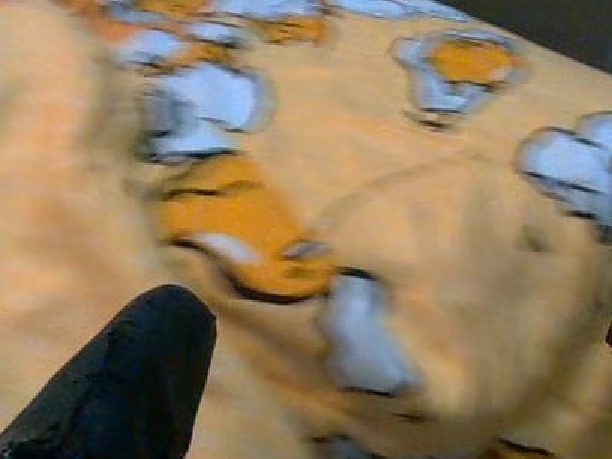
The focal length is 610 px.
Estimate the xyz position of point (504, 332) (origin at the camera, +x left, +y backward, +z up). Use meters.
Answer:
(-0.147, -0.429, -0.076)

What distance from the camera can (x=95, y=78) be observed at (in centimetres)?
44.0

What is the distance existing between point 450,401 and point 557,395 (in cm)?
21.4

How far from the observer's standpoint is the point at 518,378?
429 mm

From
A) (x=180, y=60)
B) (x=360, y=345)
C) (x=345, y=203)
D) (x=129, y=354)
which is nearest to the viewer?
(x=129, y=354)

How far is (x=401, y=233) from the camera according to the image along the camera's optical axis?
0.44 m

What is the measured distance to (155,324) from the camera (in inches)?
3.49

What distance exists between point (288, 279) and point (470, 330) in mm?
138

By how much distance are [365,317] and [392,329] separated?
0.065 feet

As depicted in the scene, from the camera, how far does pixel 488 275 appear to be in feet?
1.44

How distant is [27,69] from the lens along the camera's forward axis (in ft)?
1.46

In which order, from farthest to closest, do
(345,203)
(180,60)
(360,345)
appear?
(180,60) > (345,203) > (360,345)

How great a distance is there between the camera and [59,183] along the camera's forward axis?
382mm

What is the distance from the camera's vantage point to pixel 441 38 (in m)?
0.71

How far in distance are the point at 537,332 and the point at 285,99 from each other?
1.016 feet

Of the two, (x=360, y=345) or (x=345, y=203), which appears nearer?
(x=360, y=345)

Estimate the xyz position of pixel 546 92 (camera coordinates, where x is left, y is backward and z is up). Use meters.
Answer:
(-0.255, -0.623, 0.146)

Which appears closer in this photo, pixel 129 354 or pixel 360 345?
pixel 129 354

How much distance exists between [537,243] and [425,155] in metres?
0.12

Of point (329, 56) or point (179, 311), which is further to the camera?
point (329, 56)

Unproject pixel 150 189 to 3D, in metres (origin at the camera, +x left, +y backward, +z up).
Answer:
(0.095, -0.388, 0.024)

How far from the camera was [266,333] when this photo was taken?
1.181 ft

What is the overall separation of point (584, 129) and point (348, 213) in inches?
11.02
